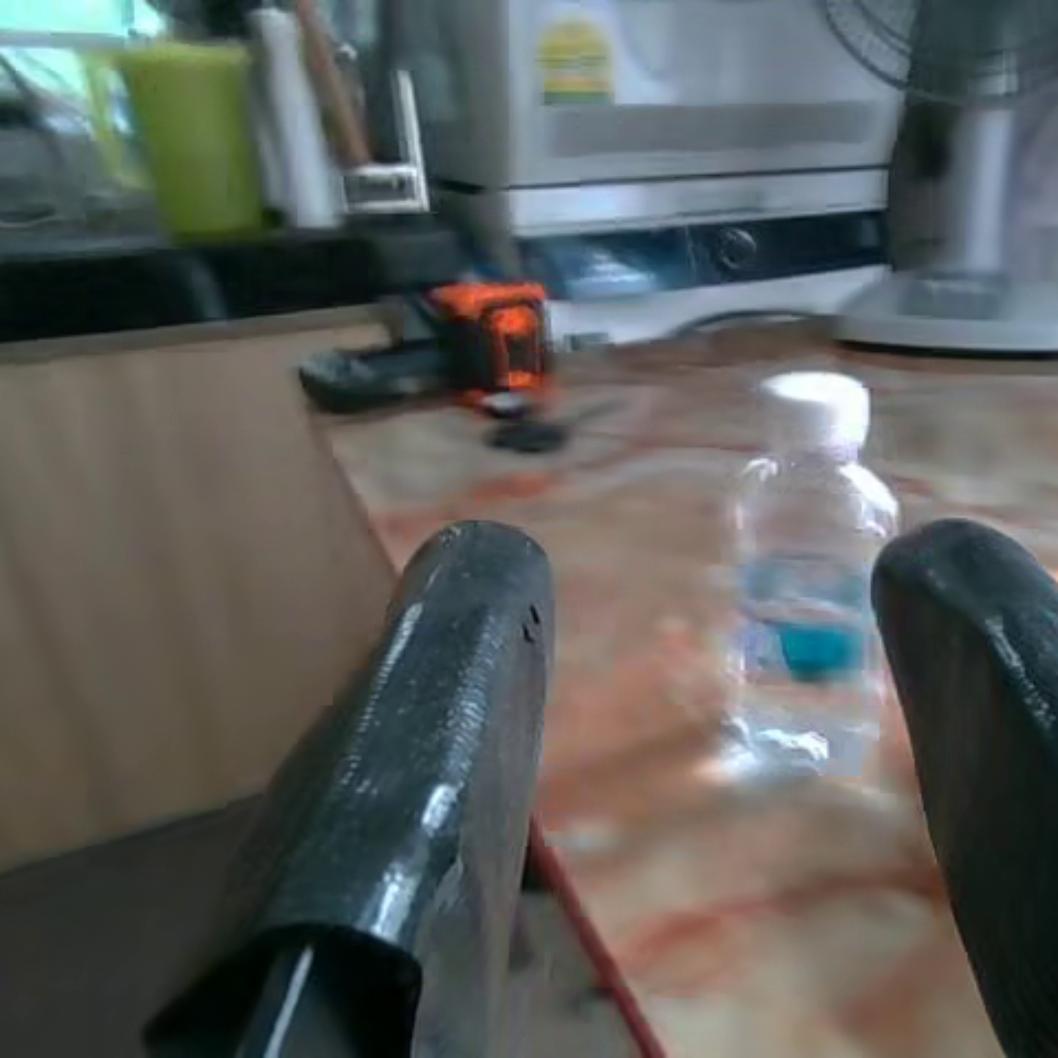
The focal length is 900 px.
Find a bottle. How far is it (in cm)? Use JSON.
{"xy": [814, 516], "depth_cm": 28.3}
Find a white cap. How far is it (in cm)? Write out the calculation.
Pixel: (818, 408)
Edge pixels: (767, 409), (868, 413)
Span in pixels = √((868 − 767)² + (413 − 409)²) = 101 px
True span ≈ 3.1 cm
Distance from the camera = focal length × true span / span in pixels = 900 × 3.1 / 101 = 27.6 cm
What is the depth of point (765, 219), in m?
1.021
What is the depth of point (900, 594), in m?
0.098
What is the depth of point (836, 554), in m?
0.282
